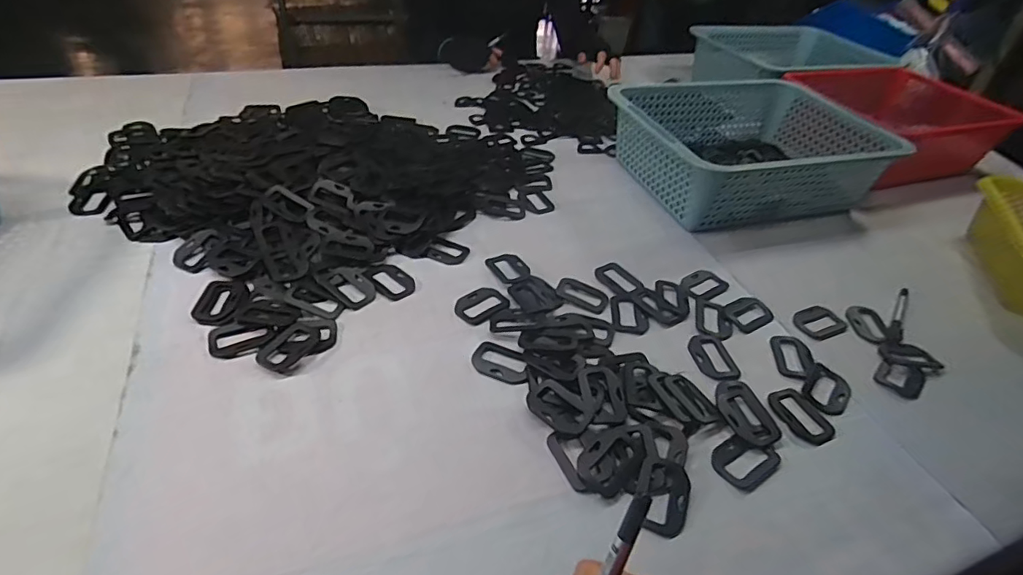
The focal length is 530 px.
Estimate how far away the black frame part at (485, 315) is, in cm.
61.2
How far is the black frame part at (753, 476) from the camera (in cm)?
48.2
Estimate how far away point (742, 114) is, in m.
0.829
